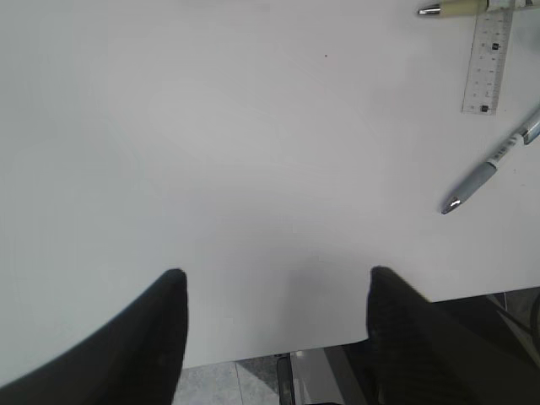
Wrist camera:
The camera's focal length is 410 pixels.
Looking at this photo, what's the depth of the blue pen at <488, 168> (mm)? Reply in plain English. Relative to the camera, the blue pen at <488, 168> sits at a depth of 345 millimetres.
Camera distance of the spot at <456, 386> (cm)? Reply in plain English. The z-distance from the camera to the spot at <456, 386> is 6.8 centimetres.
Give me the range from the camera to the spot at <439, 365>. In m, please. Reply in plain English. The spot at <439, 365> sits 0.075 metres from the camera.
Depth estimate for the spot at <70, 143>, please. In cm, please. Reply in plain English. The distance from the camera to the spot at <70, 143> is 34.2 centimetres.
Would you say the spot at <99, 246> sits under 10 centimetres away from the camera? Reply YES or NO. NO
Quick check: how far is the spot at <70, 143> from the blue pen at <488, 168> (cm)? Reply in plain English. From the spot at <70, 143> to the blue pen at <488, 168> it is 34.4 centimetres.
